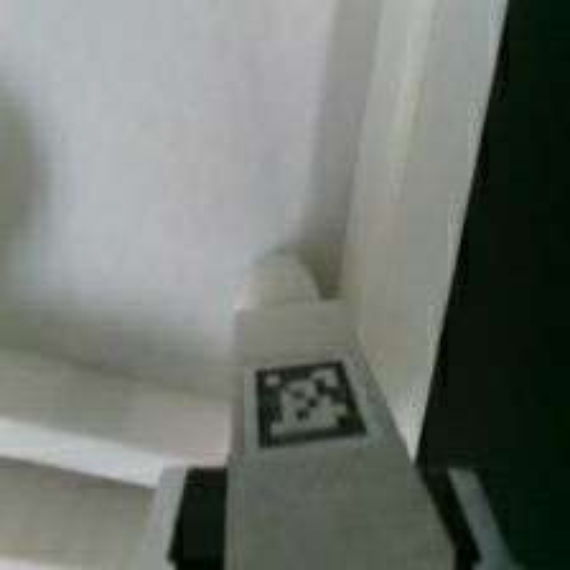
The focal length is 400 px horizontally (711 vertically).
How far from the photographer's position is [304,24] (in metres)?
0.129

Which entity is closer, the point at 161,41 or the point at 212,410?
the point at 161,41

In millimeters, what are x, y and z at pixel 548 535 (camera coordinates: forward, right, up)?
(180, 116, -64)

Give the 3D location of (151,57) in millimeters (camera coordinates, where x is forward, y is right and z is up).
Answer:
(125, -43, 39)

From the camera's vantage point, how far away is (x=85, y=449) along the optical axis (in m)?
0.136

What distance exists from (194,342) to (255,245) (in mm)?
29

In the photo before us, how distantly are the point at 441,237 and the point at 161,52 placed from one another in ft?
0.300

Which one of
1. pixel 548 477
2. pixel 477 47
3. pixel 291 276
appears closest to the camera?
pixel 477 47

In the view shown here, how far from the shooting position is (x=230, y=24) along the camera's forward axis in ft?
0.415

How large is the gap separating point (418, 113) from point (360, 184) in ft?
0.079

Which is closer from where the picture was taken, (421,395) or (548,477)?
(421,395)

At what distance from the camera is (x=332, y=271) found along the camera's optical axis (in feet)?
0.472

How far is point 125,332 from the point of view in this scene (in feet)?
0.451

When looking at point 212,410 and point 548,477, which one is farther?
point 548,477

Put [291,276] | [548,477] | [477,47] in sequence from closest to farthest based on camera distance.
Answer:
[477,47] < [291,276] < [548,477]

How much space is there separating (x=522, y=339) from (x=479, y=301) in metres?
0.023

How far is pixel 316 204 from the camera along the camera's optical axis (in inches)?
5.49

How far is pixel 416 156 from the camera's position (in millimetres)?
116

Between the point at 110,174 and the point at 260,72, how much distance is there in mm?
51

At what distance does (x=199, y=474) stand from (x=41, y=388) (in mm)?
89

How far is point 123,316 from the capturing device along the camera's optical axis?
13.7 centimetres

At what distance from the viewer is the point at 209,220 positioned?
13.5cm

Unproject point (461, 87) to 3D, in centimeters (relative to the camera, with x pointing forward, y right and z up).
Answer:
(11.5, 4.9, 3.1)
